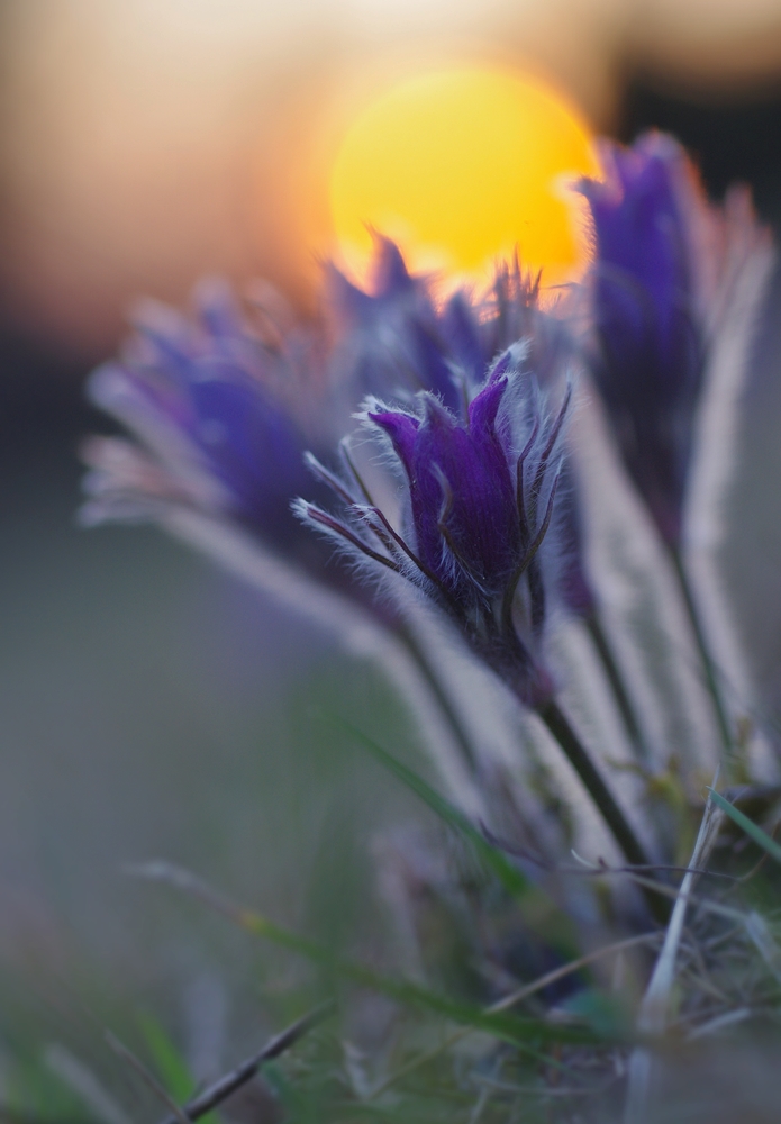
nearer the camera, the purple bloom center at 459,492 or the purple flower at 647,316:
The purple bloom center
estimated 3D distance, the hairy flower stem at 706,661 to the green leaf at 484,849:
61 millimeters
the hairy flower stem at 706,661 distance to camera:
267 millimeters
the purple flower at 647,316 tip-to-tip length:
72 millimeters
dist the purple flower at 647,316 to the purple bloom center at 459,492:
71 millimeters
